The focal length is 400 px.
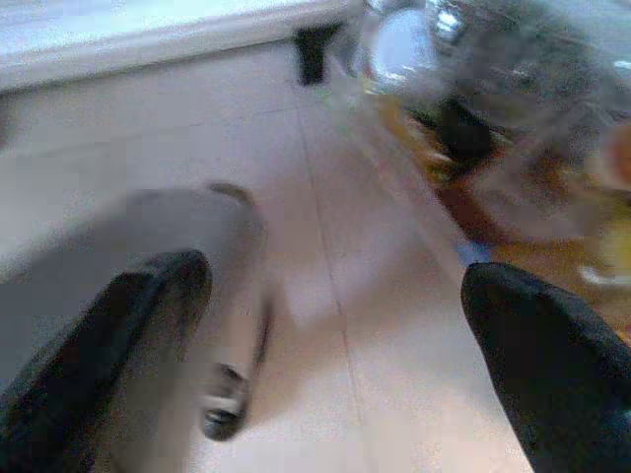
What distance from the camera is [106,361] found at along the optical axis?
0.061 m

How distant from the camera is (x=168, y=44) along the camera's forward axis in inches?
20.71

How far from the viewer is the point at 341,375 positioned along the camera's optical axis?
1.859 feet

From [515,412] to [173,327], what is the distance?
0.072 meters

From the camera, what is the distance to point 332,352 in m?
0.565

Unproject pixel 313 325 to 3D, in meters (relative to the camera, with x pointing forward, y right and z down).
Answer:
(0.564, -0.004, 0.133)

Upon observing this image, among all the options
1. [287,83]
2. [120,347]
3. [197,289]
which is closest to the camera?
[120,347]

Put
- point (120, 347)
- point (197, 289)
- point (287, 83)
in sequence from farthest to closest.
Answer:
1. point (287, 83)
2. point (197, 289)
3. point (120, 347)

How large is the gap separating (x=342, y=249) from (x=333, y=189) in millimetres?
86

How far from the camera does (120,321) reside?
6.6 centimetres

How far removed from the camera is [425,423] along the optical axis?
56.9 cm

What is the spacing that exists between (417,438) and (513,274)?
569mm

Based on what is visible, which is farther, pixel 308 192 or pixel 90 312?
pixel 308 192

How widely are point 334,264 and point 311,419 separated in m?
0.222

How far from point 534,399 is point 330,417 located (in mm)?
542

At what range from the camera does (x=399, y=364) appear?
1.864 feet

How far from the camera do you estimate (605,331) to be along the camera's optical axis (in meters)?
0.067

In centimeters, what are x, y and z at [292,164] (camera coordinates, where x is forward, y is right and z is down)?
(55.1, -3.2, -9.3)

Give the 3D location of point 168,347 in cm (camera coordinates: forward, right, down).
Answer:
(7.9, -2.9, 2.3)

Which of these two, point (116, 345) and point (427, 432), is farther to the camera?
point (427, 432)

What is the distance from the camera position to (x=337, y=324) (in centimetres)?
56.5

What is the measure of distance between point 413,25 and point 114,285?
1.059 ft

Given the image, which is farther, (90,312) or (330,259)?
(330,259)
